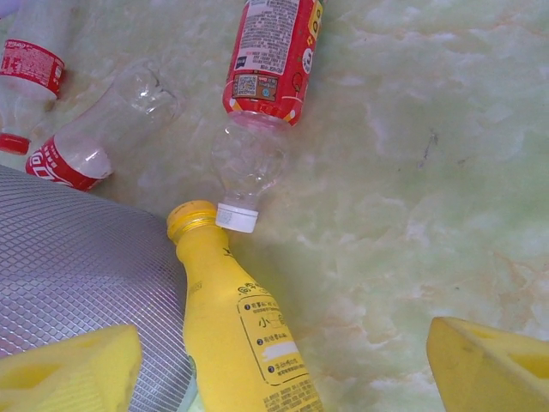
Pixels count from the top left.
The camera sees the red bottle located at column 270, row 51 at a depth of 0.231 metres.
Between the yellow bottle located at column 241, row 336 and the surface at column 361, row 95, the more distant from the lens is the surface at column 361, row 95.
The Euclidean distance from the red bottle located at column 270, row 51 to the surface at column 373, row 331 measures 0.203 metres.
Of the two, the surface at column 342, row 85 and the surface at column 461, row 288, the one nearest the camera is the surface at column 461, row 288.
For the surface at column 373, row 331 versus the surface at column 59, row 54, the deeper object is the surface at column 59, row 54.
